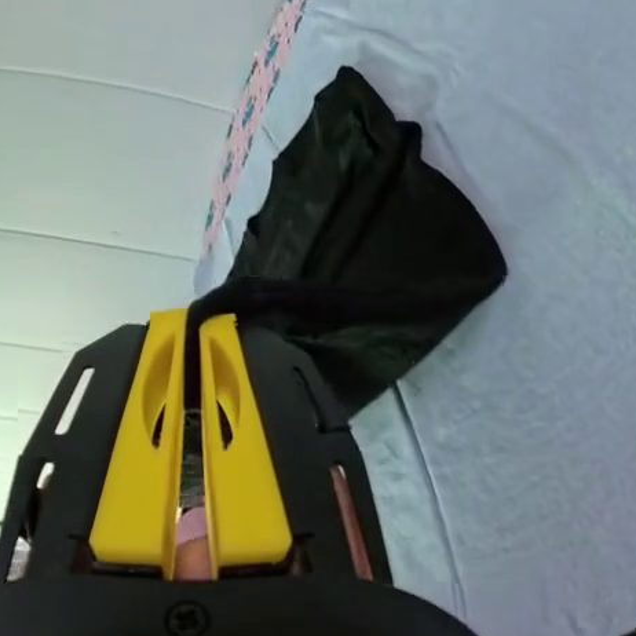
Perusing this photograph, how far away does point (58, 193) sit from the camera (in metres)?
1.209

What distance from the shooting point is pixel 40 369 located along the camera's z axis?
163.8 cm

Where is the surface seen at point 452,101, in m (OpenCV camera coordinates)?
(0.207, -0.298, 0.496)

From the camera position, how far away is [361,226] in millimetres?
609

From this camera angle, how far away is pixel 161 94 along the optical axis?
46.24 inches

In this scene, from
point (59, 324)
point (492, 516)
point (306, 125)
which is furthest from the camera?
point (59, 324)

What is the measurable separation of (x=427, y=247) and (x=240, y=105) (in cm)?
108.5

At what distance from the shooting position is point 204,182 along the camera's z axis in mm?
1454

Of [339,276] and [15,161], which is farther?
[15,161]

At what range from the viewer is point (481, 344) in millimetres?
448

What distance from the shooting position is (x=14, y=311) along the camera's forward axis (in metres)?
1.391

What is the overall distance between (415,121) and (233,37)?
1018mm

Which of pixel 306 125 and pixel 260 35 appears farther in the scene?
pixel 260 35

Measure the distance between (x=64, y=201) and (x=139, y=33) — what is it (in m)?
0.717

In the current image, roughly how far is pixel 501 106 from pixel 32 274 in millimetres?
1734

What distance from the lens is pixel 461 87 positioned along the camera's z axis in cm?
48.1

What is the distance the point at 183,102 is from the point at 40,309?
1.140 metres

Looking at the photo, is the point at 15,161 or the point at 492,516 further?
the point at 15,161

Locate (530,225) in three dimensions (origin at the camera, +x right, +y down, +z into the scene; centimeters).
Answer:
(24.4, -10.0, 40.5)

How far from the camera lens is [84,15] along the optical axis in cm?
88.1

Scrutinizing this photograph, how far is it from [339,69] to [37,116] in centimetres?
110.1

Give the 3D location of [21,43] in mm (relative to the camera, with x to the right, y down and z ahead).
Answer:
(-915, -976, 826)

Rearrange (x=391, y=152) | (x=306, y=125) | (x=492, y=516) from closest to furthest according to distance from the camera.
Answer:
1. (x=492, y=516)
2. (x=391, y=152)
3. (x=306, y=125)
